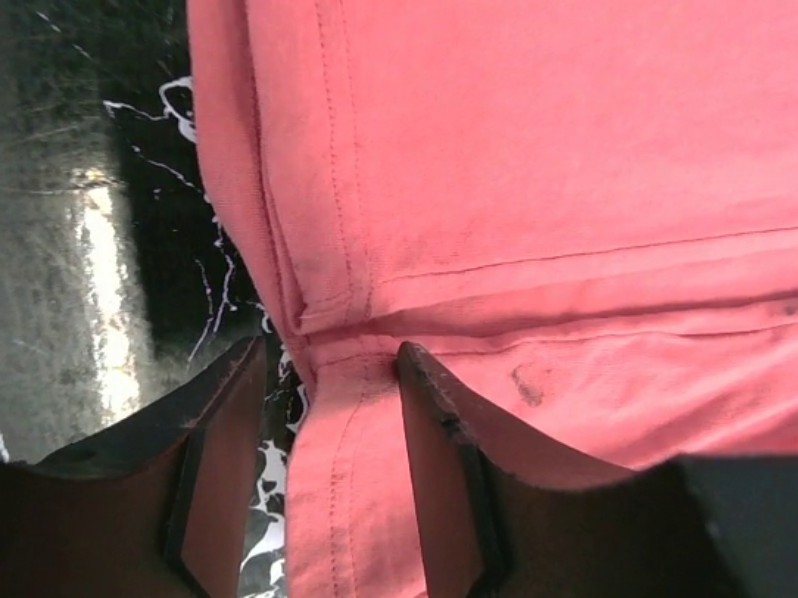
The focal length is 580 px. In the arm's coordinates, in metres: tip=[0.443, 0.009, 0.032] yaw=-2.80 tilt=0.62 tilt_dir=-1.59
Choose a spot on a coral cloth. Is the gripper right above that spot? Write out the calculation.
Coral cloth: pixel (508, 148)
Where the gripper would land: (325, 346)
Gap right in the image ≈ 0.053 m
Gap up in the image ≈ 0.052 m
Image right, in the arm's axes = (cos(yaw), sin(yaw)) = (cos(-2.80), sin(-2.80)) = (-0.942, -0.335)
Image up, in the arm's axes = (-sin(yaw), cos(yaw)) = (0.335, -0.942)
Move = gap right * image right + gap up * image up = 0.053 * (-0.942, -0.335) + 0.052 * (0.335, -0.942) = (-0.033, -0.067) m
New position = tip + move = (0.443, 0.009) + (-0.033, -0.067) = (0.410, -0.058) m
Length of the move = sqrt((-0.033)^2 + (-0.067)^2) = 0.075 m
Lined up (within 0.02 m)? 0.075 >= 0.02, so no
